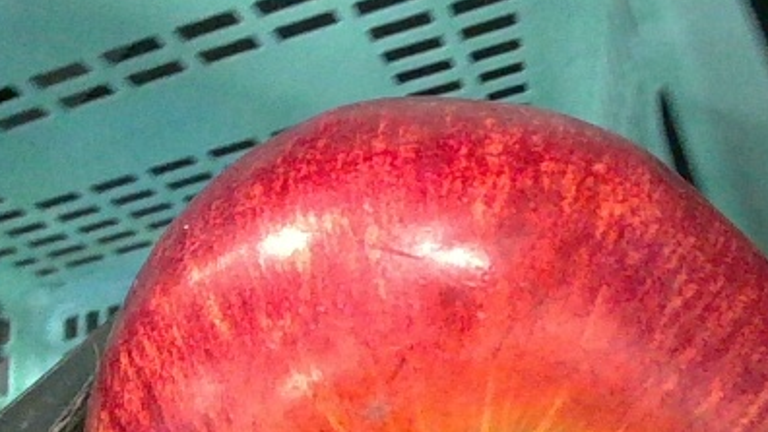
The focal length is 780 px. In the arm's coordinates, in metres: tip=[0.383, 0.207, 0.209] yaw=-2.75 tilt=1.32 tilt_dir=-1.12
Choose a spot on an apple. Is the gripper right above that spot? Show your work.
Apple: pixel (450, 363)
Spot straight below the gripper: (445, 337)
Error right in the image ~ 0.005 m
Error up in the image ~ -0.023 m
Image right, in the arm's axes = (cos(yaw), sin(yaw)) = (cos(-2.75), sin(-2.75)) = (-0.924, -0.382)
Image up, in the arm's axes = (-sin(yaw), cos(yaw)) = (0.382, -0.924)
Move = error right * image right + error up * image up = 0.005 * (-0.924, -0.382) + (-0.023) * (0.382, -0.924) = (-0.013, 0.019) m
Target = tip + move = (0.383, 0.207) + (-0.013, 0.019) = (0.370, 0.226) m
Length of the move = sqrt((-0.013)**2 + 0.019**2) = 0.023 m
Lined up (within 0.02 m)? 0.023 >= 0.02, so no
